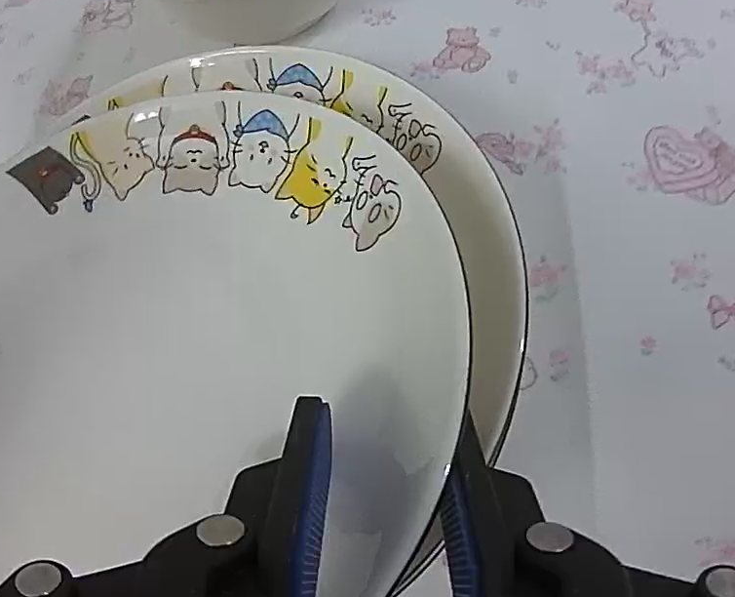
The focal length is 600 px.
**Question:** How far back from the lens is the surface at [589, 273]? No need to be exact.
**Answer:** 0.19 meters

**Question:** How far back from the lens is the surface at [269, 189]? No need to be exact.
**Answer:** 0.19 meters

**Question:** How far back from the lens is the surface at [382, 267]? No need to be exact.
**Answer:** 0.16 meters

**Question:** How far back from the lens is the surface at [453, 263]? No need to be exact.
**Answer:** 0.13 meters

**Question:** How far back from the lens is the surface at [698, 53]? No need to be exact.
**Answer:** 0.23 meters

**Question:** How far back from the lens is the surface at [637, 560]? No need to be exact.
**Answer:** 0.15 meters

